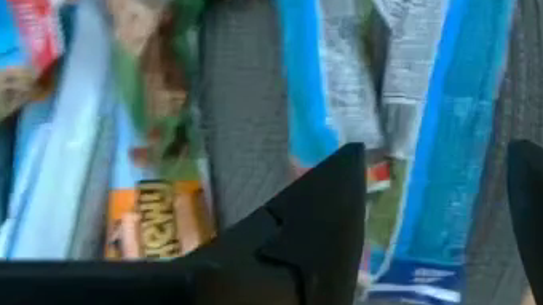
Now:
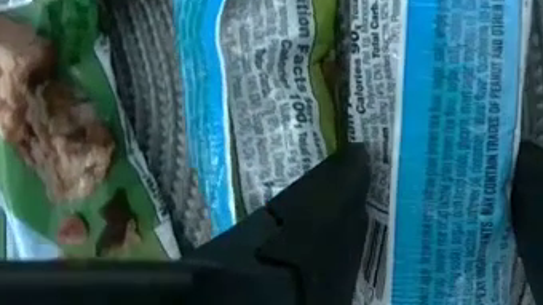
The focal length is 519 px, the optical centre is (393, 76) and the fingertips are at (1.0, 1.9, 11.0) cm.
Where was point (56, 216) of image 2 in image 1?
[147, 122]
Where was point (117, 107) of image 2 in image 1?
[193, 71]
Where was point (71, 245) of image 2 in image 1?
[152, 143]
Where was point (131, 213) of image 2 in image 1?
[186, 139]
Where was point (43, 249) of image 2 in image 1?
[136, 141]
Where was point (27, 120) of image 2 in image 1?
[150, 55]
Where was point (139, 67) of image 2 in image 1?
[214, 49]
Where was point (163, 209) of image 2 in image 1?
[204, 147]
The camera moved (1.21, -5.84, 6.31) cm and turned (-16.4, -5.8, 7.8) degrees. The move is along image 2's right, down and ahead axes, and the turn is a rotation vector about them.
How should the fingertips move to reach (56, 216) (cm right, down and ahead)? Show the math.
In image 1: (147, 122)
Lens distortion: small
With the camera's turn undone = (147, 122) rotated by (16.4, 5.8, -7.8) degrees = (205, 2)
Shift in y = 2 - 216 = -214 px
Pixels from centre = 2 - 76 = -74 px
Depth = (focal length * move down - pixels from centre * move ahead) / shift = (519 * (-5.84) - (-74) * 6.31) / (-214) = (-3030.96 - (-466.94)) / (-214) = -2564.02 / (-214) = 12.0 cm
Right of the camera = (x - centre x) * depth / focal length = (56 - 393) * 12.0 / 519 = -7.8 cm
Down from the camera = (y - centre y) * depth / focal length = (216 - 76) * 12.0 / 519 = 3.2 cm
From the fingertips = (right, down, depth) - fingertips = (-7.8, 3.2, 12.0) - (1.0, 1.9, 11.0) = (-8.8, 1.3, 1.0) cm
Would the fingertips close on that exact spot? no
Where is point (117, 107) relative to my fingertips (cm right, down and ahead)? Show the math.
In image 1: (193, 71)
Lens distortion: small
With the camera's turn undone = (193, 71) rotated by (16.4, 5.8, -7.8) degrees = (236, -55)
Shift in y = -55 - 107 = -162 px
Pixels from centre = -55 - 76 = -131 px
Depth = (focal length * move down - pixels from centre * move ahead) / shift = (519 * (-5.84) - (-131) * 6.31) / (-162) = (-3030.96 - (-826.61)) / (-162) = -2204.35 / (-162) = 13.6 cm
Right of the camera = (x - centre x) * depth / focal length = (117 - 393) * 13.6 / 519 = -7.2 cm
Down from the camera = (y - centre y) * depth / focal length = (107 - 76) * 13.6 / 519 = 0.8 cm
From the fingertips = (right, down, depth) - fingertips = (-7.2, 0.8, 13.6) - (1.0, 1.9, 11.0) = (-8.2, -1.1, 2.6) cm
Would the fingertips close on that exact spot? no
